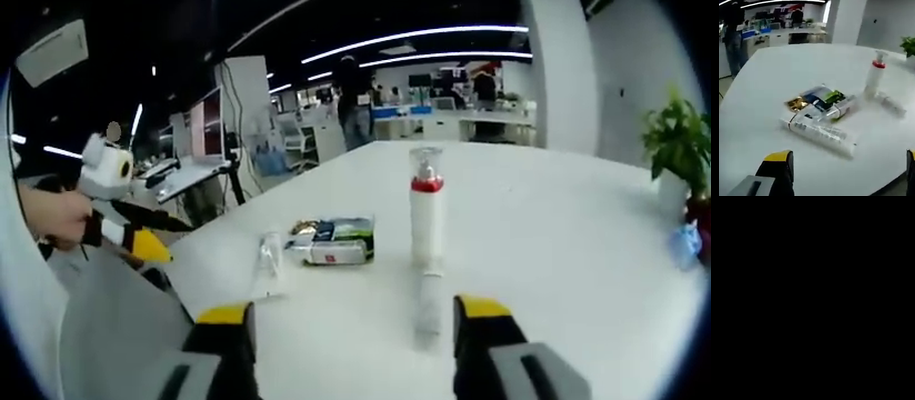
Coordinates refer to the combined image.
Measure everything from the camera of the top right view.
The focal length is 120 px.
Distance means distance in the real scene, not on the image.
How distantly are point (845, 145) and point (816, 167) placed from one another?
0.250 ft

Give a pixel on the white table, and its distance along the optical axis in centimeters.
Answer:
(768, 103), 35.6 centimeters

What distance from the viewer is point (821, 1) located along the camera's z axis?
435.4cm

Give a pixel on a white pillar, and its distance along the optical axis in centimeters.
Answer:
(846, 5), 202.9 centimeters

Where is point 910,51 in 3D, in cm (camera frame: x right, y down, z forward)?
(74.7, -41.3, 70.7)

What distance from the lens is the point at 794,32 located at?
6.848ft

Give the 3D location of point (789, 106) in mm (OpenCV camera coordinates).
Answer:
(-81, 25, 345)

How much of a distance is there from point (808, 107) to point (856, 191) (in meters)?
0.246

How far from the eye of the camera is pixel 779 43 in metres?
2.045

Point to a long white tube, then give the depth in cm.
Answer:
(818,134), 24.4 cm

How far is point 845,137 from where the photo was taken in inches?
9.45

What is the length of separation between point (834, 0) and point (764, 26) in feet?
11.364

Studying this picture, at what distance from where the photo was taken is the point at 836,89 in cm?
42.4

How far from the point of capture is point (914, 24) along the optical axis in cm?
148.1

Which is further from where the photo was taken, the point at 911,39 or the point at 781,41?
the point at 781,41

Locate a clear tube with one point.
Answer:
(890, 103)

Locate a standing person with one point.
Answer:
(732,36)

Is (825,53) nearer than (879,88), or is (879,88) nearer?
(879,88)

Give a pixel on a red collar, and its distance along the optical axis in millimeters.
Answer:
[879, 64], 319 millimeters

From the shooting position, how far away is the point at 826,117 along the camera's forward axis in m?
0.295

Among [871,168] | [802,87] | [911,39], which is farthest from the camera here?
[911,39]

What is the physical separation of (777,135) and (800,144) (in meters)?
0.063

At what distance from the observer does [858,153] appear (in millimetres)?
226
